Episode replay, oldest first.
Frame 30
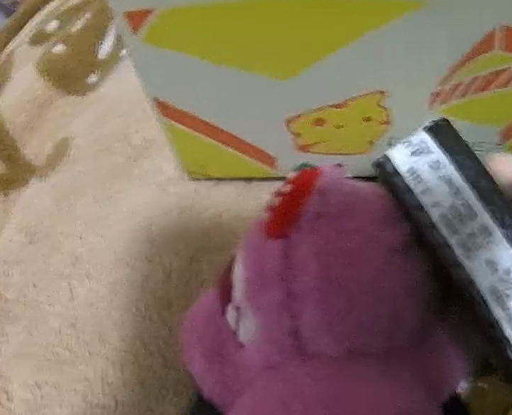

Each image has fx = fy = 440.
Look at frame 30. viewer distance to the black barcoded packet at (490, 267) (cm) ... 7.3
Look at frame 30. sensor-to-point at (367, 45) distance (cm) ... 9.7
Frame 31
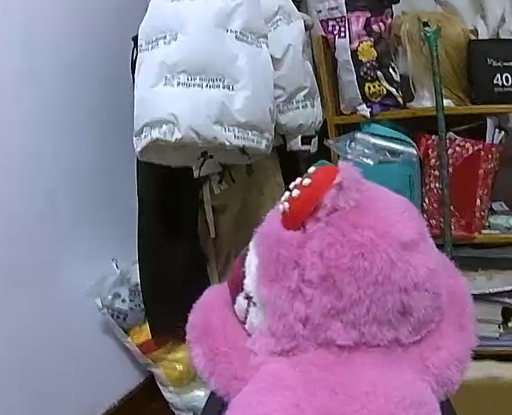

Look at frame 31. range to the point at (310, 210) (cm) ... 9.1
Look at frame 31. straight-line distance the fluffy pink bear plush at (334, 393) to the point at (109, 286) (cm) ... 112.6
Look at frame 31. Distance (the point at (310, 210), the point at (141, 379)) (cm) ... 133.0
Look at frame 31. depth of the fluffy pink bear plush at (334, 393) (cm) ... 7.8
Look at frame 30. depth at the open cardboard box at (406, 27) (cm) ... 9.0
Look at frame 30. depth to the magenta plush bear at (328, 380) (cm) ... 7.9
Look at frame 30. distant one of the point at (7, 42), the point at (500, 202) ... point at (7, 42)
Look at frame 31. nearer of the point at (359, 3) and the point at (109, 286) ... point at (359, 3)
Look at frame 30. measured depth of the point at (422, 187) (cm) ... 8.2
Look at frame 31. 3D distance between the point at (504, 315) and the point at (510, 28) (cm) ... 79.3
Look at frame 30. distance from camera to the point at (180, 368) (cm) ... 12.4
